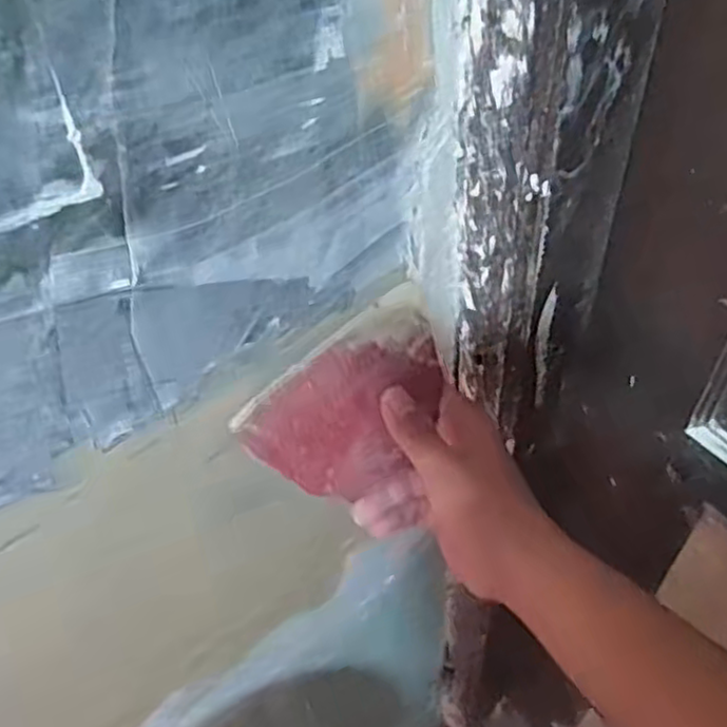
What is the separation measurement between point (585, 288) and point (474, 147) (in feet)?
0.475

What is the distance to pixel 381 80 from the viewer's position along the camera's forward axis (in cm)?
31.6

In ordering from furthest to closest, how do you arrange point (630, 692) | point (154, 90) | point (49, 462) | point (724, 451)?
point (724, 451), point (630, 692), point (49, 462), point (154, 90)

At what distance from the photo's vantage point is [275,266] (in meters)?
0.354

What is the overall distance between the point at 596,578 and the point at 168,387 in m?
0.238

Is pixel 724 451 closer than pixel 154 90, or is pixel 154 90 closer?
pixel 154 90

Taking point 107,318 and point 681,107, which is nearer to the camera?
point 107,318

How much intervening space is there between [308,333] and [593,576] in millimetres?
198

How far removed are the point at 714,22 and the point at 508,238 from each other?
0.480 ft

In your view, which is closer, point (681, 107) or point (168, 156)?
point (168, 156)

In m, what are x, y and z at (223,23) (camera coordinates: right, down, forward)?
(-0.048, -0.120, 0.257)

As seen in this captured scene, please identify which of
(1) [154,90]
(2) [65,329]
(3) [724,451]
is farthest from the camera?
(3) [724,451]

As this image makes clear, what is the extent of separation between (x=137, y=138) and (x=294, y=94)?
0.214 feet

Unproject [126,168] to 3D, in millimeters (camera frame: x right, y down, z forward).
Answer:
(-83, -71, 271)

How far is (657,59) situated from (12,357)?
0.323 meters

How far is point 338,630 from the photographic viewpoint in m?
0.733

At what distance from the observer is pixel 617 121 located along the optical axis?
36.3 cm

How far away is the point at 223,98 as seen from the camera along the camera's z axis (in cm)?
27.7

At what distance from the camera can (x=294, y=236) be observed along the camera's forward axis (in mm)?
348

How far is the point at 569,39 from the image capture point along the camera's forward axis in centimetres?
29.6

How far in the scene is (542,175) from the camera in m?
0.353

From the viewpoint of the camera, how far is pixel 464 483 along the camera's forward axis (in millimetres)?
408

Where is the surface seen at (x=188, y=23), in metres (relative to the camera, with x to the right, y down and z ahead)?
(-0.058, -0.116, 0.250)
